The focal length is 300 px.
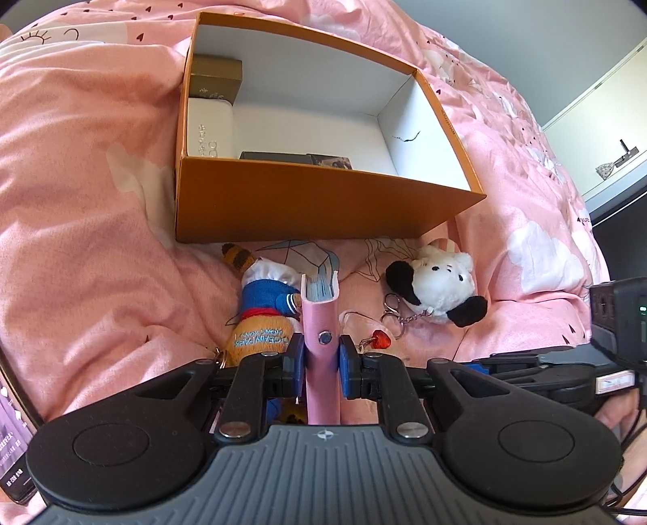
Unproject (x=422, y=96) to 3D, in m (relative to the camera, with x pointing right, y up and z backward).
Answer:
(0.134, 0.236, -0.346)

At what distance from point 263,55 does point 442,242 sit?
12.11 inches

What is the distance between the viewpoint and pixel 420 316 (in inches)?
12.06

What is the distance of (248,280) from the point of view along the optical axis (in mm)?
237

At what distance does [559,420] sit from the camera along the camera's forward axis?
1.95 inches

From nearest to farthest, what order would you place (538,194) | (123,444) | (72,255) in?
1. (123,444)
2. (72,255)
3. (538,194)

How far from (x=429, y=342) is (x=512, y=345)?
10.7 cm

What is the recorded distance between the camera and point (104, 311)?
136 millimetres

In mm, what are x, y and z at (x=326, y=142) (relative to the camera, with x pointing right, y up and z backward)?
(3, 165, -366)

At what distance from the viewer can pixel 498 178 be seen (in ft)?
1.38

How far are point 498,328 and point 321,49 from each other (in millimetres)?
401

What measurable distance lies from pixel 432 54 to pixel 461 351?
0.77m

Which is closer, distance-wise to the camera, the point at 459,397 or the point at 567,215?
the point at 459,397

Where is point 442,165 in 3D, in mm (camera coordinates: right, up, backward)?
(146, 129, -337)

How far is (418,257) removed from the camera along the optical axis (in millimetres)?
320

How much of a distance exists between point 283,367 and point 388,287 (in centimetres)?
23.2

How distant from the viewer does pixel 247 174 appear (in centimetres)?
17.8

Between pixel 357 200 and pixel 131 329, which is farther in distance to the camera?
pixel 357 200

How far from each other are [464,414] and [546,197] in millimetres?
553

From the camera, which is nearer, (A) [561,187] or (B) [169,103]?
(B) [169,103]

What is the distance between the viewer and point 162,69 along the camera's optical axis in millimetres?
245

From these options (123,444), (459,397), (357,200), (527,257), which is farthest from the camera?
(527,257)

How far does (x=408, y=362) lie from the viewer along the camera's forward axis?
0.961 ft
